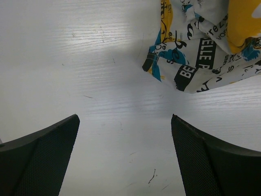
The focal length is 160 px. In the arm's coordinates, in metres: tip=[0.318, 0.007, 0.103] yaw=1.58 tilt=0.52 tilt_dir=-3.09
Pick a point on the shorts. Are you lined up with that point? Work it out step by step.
Shorts: at (195, 45)
Going straight down, the gripper lands at: (128, 88)
Offset right in the image ≈ 0.088 m
Offset up in the image ≈ 0.062 m
Image right, in the arm's axes = (cos(yaw), sin(yaw)) = (cos(1.58), sin(1.58)) = (-0.009, 1.000)
Image up, in the arm's axes = (-sin(yaw), cos(yaw)) = (-1.000, -0.009)
Move = offset right × image right + offset up × image up = 0.088 × (-0.009, 1.000) + 0.062 × (-1.000, -0.009) = (-0.063, 0.087) m
Goal = tip + move = (0.318, 0.007) + (-0.063, 0.087) = (0.255, 0.094) m
Length of the move = √((-0.063)² + 0.087²) = 0.107 m
Lined up (within 0.02 m)? 0.107 ≥ 0.02, so no
